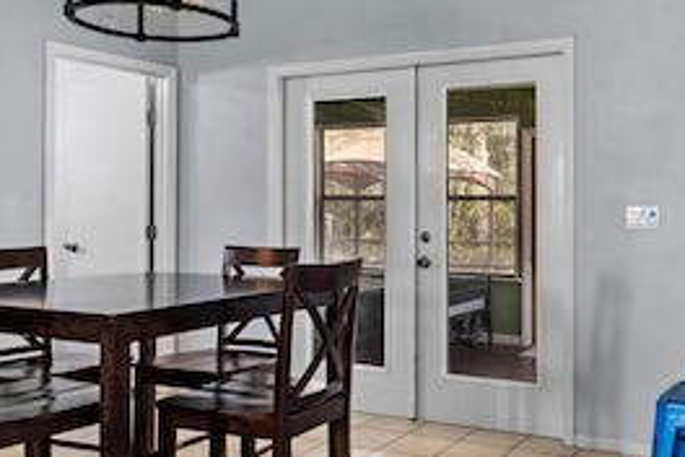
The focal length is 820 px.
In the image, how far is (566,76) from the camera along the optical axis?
3.99 m

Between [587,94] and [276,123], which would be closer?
[587,94]

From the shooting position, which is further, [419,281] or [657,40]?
[419,281]

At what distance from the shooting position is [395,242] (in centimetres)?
465

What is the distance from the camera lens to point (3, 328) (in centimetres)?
257

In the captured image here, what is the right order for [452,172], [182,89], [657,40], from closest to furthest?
[657,40], [452,172], [182,89]

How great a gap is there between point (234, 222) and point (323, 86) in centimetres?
102

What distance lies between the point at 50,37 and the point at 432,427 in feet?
9.69

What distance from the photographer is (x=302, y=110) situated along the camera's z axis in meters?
5.03

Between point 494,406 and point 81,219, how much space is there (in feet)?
9.96

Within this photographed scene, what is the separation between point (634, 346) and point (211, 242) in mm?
2749

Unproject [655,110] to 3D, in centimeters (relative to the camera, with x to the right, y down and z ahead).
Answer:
(151, -57, 373)

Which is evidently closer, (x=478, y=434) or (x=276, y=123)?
(x=478, y=434)

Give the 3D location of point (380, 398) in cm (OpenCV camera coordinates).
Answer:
(24, 98, 474)

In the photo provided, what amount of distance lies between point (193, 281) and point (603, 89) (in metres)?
2.13

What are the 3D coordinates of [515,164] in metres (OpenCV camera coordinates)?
(0.92, -0.34, 4.22)

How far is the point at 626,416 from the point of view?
12.7 ft

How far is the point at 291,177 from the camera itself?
5066 millimetres

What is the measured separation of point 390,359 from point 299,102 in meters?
1.63

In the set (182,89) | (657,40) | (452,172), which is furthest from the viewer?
(182,89)

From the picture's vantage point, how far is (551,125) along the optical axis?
408 cm

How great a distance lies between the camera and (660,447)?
2082mm

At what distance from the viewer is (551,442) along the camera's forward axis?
4.07m
